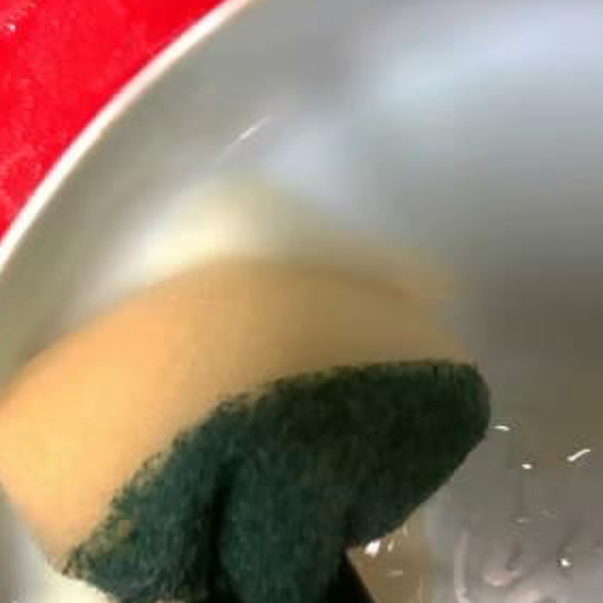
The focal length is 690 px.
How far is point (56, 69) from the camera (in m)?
0.082
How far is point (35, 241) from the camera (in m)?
0.086
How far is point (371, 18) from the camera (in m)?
0.085
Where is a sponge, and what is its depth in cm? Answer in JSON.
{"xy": [229, 433], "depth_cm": 7.9}
